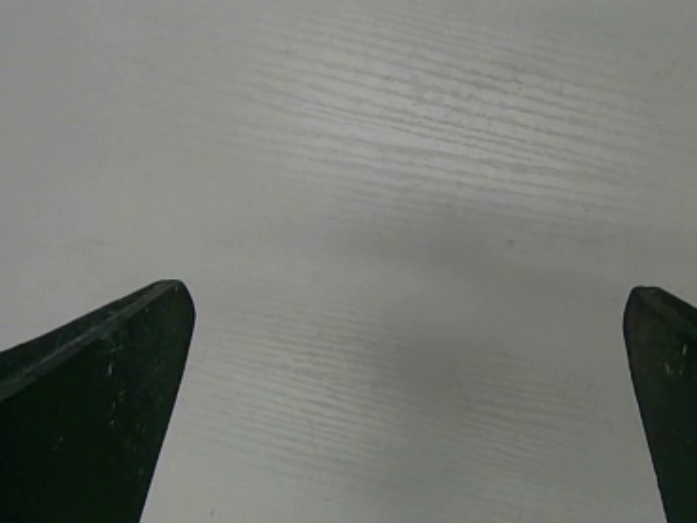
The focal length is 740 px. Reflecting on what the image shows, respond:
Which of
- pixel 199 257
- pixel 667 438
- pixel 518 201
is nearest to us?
pixel 667 438

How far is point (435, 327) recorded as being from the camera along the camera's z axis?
11.08 inches

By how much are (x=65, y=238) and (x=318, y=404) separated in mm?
118

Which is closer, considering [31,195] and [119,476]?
[119,476]

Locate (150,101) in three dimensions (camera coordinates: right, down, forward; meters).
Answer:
(-0.076, -0.062, 0.290)

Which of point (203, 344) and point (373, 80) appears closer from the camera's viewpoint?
point (373, 80)

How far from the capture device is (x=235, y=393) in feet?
0.971

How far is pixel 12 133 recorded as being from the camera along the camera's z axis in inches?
11.83

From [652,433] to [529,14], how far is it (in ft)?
0.603

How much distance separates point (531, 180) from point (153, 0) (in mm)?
160

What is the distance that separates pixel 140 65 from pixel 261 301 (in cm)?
10.2

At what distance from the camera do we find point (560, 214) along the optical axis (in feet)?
0.886

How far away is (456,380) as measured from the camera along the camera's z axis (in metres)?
0.282

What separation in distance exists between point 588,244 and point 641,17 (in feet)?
0.285

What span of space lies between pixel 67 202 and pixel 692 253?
0.789ft

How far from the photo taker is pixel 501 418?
0.281m

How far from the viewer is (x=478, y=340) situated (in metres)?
0.279

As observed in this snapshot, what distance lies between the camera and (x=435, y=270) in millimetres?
279

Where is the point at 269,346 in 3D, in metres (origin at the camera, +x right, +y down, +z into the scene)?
(-0.030, 0.032, 0.292)

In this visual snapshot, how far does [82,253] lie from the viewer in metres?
0.300

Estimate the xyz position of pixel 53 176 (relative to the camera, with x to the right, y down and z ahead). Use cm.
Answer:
(-11.4, -3.3, 29.9)

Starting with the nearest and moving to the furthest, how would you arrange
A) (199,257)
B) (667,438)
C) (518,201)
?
(667,438), (518,201), (199,257)

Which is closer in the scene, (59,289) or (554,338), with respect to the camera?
(554,338)
